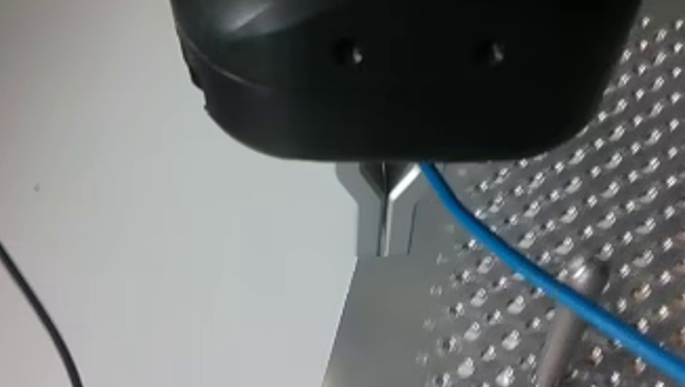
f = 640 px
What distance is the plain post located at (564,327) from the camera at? Its depth is about 23.3 centimetres.
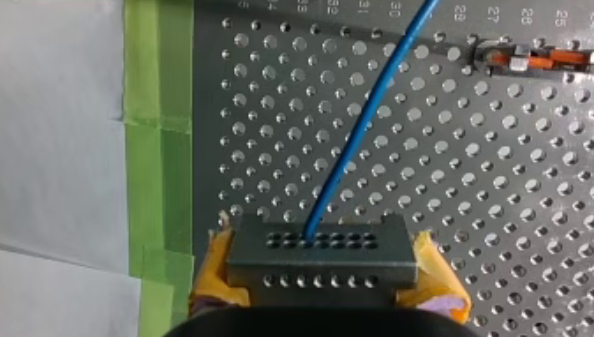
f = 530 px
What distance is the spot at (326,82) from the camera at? Its depth is about 35.6 centimetres.
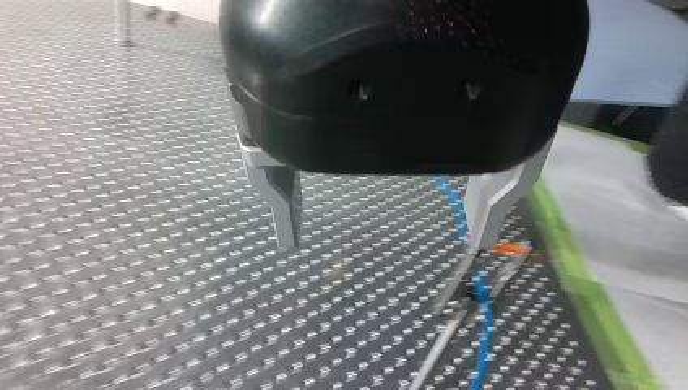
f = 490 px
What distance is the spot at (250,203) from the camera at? Its depth is about 47.8 centimetres.
